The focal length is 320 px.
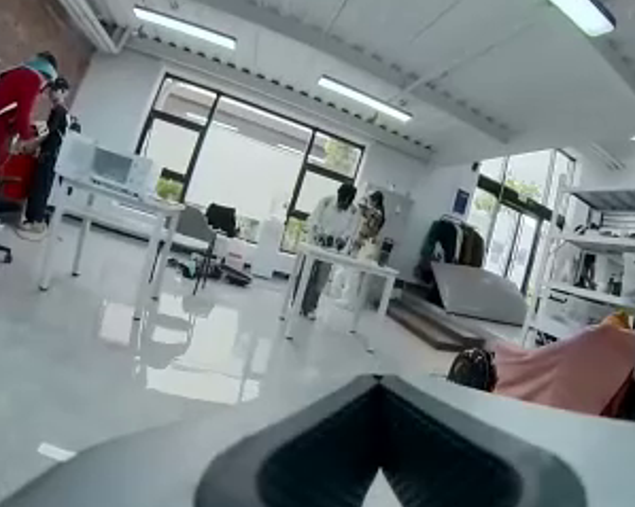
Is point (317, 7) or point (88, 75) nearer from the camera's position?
point (317, 7)

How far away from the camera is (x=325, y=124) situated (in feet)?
16.598

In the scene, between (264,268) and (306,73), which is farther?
(264,268)

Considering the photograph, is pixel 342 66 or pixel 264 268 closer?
pixel 342 66

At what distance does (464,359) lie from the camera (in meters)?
2.002

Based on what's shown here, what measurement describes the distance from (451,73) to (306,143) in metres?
2.804

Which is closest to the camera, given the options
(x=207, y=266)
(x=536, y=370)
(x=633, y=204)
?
(x=536, y=370)

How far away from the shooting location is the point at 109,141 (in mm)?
4290

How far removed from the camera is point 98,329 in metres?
1.774

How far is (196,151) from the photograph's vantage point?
4828 mm

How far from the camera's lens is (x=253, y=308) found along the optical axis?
3.192m

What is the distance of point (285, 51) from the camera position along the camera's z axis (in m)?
3.559

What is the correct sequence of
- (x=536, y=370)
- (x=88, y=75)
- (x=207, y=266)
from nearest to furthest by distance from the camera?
(x=536, y=370) < (x=207, y=266) < (x=88, y=75)

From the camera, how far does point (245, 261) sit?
4789 millimetres

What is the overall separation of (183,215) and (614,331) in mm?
3021

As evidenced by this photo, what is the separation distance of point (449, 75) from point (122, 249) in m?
4.287

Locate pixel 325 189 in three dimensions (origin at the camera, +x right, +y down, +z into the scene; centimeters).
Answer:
(12.9, -105.9, 526.9)

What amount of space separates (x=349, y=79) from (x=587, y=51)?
2.865 meters

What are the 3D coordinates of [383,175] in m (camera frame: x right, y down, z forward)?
(1.100, -1.331, 5.211)

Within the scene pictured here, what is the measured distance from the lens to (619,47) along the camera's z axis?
143.2cm

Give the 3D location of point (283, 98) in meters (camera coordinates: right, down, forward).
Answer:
(-0.584, -2.386, 4.652)

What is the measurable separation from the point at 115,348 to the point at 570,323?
308.1 centimetres

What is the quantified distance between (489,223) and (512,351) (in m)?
5.031
